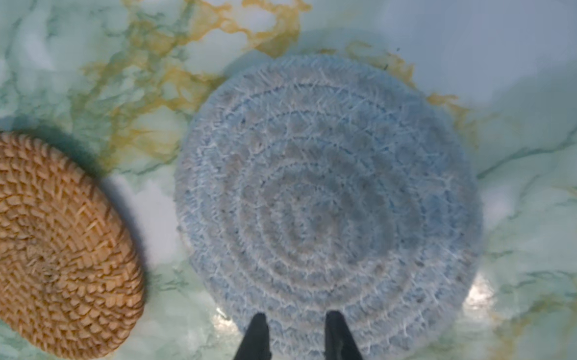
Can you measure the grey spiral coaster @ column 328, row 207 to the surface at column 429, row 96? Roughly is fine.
2 inches
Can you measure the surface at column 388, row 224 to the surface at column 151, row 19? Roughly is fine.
4 inches
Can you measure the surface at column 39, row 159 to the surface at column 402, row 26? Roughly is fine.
6 inches
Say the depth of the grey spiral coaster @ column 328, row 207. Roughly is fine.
4 inches
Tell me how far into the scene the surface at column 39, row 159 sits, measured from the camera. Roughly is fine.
5 inches
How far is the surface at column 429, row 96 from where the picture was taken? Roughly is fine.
4 inches
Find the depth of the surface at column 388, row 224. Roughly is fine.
4 inches
